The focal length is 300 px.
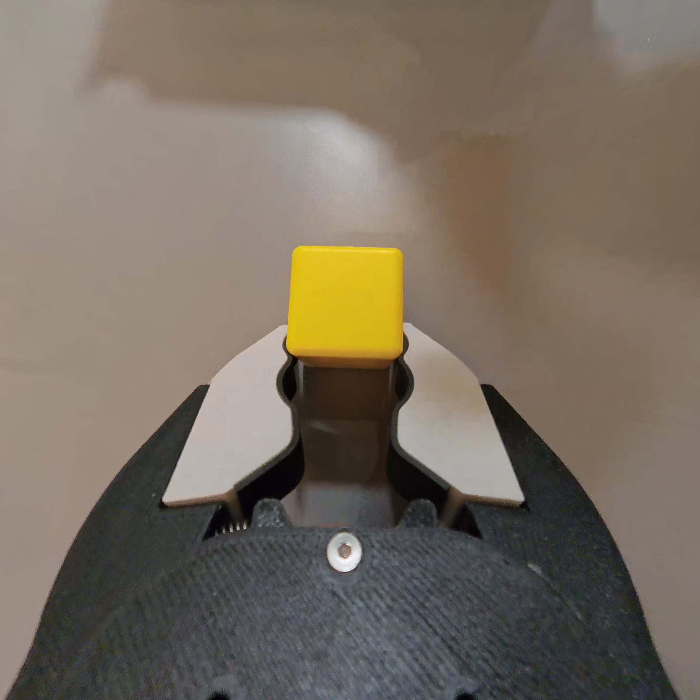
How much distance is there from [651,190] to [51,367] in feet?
1.057

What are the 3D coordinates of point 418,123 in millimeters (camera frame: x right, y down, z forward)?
(39, -128, 167)

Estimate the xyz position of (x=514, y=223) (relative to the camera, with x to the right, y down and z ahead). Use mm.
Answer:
(88, -67, 156)

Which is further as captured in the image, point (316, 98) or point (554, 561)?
point (316, 98)

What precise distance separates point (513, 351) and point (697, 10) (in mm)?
243

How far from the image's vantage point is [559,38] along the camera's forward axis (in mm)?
176

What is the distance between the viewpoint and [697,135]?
163 millimetres

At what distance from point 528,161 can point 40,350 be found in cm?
27.2

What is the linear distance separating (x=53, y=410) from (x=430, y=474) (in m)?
0.177

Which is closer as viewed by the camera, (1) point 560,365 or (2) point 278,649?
(2) point 278,649

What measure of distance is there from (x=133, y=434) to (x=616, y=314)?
0.794 ft

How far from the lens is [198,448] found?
0.236 feet

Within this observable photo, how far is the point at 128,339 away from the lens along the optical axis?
0.148m

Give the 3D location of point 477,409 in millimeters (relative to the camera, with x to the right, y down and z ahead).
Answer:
(36, 17, 83)

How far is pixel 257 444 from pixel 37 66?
271mm

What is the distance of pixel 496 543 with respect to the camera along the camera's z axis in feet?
0.179

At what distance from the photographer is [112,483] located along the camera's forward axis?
64mm

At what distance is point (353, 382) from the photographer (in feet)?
0.469

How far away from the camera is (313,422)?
5.51 inches

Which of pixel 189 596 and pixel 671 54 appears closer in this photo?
pixel 189 596

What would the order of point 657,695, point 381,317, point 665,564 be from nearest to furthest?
point 657,695, point 381,317, point 665,564

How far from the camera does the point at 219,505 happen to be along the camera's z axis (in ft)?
0.200

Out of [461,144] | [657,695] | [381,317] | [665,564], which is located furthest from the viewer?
[461,144]
